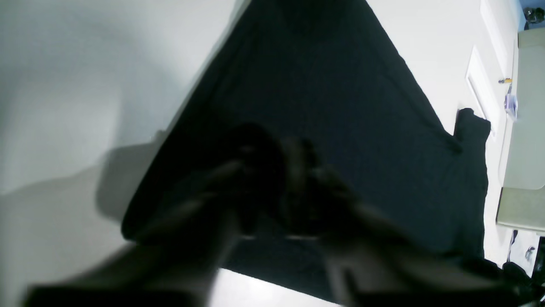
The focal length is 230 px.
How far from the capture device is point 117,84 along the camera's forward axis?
0.15 meters

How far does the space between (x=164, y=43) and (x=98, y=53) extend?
4.1 cm

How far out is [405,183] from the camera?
335 mm

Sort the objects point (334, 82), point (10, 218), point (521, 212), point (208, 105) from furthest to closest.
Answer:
point (521, 212) → point (334, 82) → point (208, 105) → point (10, 218)

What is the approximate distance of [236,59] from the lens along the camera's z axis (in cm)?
19.2

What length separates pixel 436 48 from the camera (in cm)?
40.5

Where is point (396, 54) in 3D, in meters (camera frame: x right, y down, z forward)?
(0.170, -0.145, 0.328)

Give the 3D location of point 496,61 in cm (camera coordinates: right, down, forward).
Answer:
(58.2, -25.1, 60.4)

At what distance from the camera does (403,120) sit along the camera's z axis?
33.4 centimetres

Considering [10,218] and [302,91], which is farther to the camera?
[302,91]

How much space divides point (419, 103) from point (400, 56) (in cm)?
8.2

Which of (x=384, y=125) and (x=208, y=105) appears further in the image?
(x=384, y=125)

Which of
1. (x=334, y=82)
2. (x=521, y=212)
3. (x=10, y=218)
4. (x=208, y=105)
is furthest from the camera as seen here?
(x=521, y=212)

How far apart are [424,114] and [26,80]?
0.45 m

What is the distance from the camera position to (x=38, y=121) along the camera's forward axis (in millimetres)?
126

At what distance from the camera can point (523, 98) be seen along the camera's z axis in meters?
0.69

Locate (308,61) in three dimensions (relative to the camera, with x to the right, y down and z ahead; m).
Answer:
(0.032, -0.096, 0.237)

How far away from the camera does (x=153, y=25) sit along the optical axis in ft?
0.52

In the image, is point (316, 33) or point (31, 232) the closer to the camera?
point (31, 232)

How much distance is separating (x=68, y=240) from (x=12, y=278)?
0.093 feet

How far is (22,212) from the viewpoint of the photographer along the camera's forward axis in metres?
0.12

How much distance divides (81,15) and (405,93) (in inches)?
14.41

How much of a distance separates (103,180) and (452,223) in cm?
52.1
